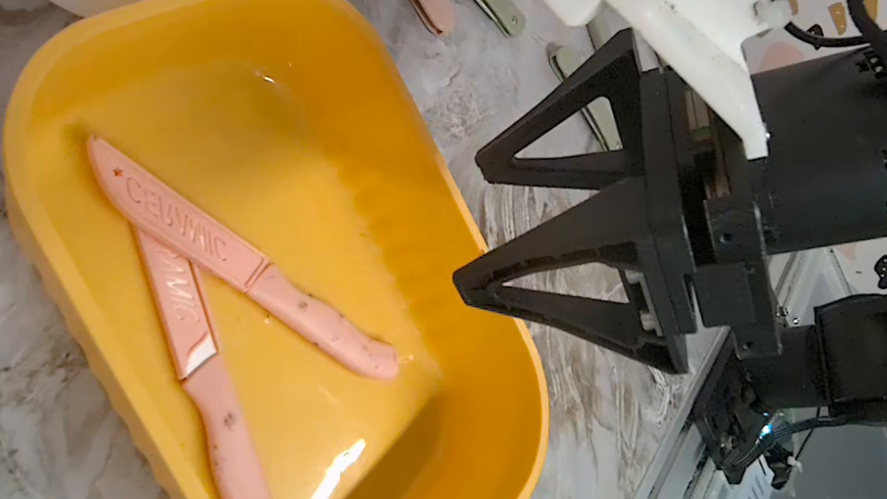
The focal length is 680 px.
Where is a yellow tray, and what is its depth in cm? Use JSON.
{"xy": [239, 82], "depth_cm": 32.2}
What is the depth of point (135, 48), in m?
0.258
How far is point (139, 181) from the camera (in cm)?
27.0
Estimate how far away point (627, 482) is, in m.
0.453
